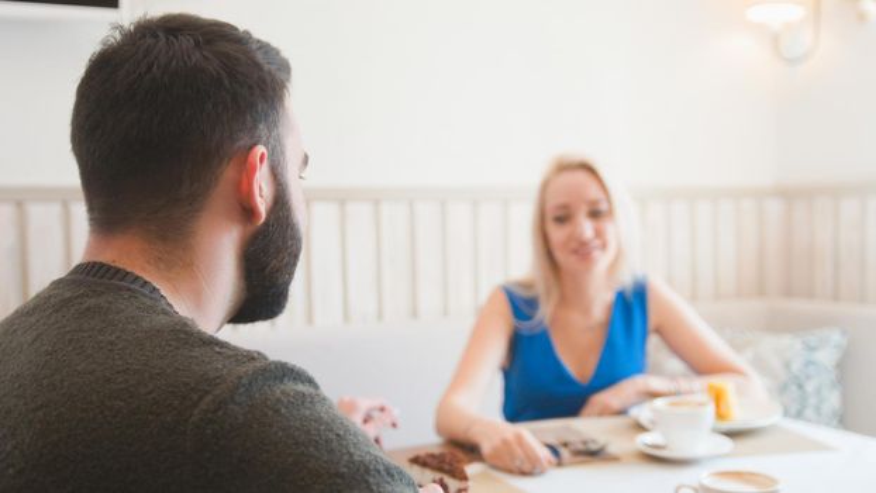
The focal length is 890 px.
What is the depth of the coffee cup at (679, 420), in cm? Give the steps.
Edges: (654, 420), (715, 420)
Actual span ≈ 9.4 cm
Apparent span = 715 - 654 = 61 px
Distance = focal length * actual span / apparent span = 890 * 9.4 / 61 = 137.1 cm
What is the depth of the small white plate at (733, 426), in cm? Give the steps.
Edges: (628, 415), (782, 416)
Actual span ≈ 27.5 cm
Apparent span = sqrt((782 - 628)^2 + (416 - 415)^2) = 154 px
Distance = focal length * actual span / apparent span = 890 * 27.5 / 154 = 158.9 cm
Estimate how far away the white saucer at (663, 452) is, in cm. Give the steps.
Edges: (635, 446), (734, 447)
Actual span ≈ 15.7 cm
Apparent span = sqrt((734 - 635)^2 + (447 - 446)^2) = 99 px
Distance = focal length * actual span / apparent span = 890 * 15.7 / 99 = 141.1 cm
